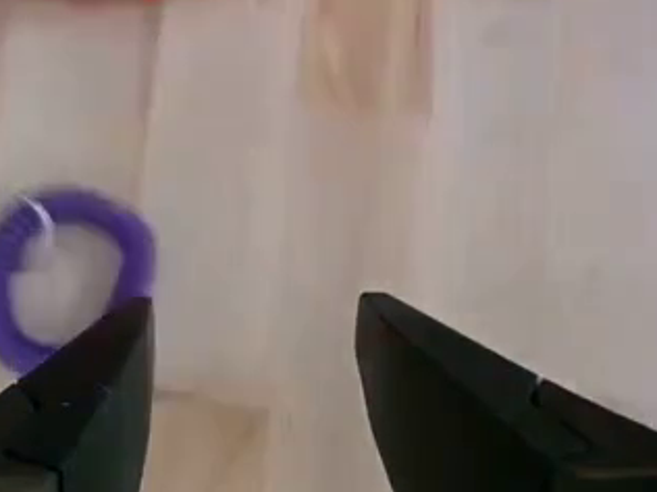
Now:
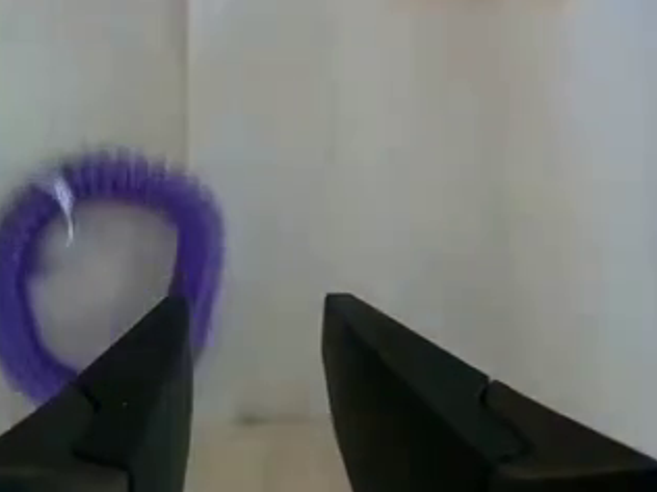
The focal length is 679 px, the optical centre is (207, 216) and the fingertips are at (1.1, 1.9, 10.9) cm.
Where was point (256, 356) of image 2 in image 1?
[170, 349]
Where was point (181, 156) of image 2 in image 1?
[134, 199]
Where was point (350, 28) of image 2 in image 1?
[270, 123]
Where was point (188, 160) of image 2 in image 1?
[139, 202]
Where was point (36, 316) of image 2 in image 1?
[13, 304]
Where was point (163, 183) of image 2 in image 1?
[118, 217]
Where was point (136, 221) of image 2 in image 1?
[93, 242]
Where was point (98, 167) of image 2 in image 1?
[71, 199]
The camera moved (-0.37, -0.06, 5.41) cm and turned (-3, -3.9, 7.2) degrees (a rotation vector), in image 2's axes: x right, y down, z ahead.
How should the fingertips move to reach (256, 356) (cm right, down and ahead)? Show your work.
In image 1: (170, 349)
Lens distortion: small
Corrected for the turn = (170, 349) rotated by (3, 3.9, -7.2) degrees = (231, 313)
Parallax in y = 313 - 356 = -43 px
Pixels from centre = 313 - 216 = 97 px
Depth = (focal length * move down - pixels from centre * move ahead) / parallax = (679 * (-0.06) - 97 * 5.41) / (-43) = (-40.74 - 524.77) / (-43) = -565.51 / (-43) = 13.2 cm
Right of the camera = (x - centre x) * depth / focal length = (256 - 207) * 13.2 / 679 = 1.0 cm
Down from the camera = (y - centre y) * depth / focal length = (356 - 216) * 13.2 / 679 = 2.7 cm
Offset = (right, down, depth) - fingertips = (1.0, 2.7, 13.2) - (1.1, 1.9, 10.9) = (-0.1, 0.8, 2.3) cm
Would closing now pinch that exact spot? no
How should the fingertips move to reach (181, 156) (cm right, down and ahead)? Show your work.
In image 1: (134, 199)
Lens distortion: small
Corrected for the turn = (134, 199) rotated by (3, 3.9, -7.2) degrees = (176, 170)
Parallax in y = 170 - 156 = 14 px
Pixels from centre = 170 - 216 = -46 px
Depth = (focal length * move down - pixels from centre * move ahead) / parallax = (679 * (-0.06) - (-46) * 5.41) / 14 = (-40.74 - (-248.86)) / 14 = 208.12 / 14 = 14.9 cm
Right of the camera = (x - centre x) * depth / focal length = (181 - 207) * 14.9 / 679 = -0.6 cm
Down from the camera = (y - centre y) * depth / focal length = (156 - 216) * 14.9 / 679 = -1.3 cm
Offset = (right, down, depth) - fingertips = (-0.6, -1.3, 14.9) - (1.1, 1.9, 10.9) = (-1.7, -3.2, 4.0) cm
Would closing now pinch that exact spot? no
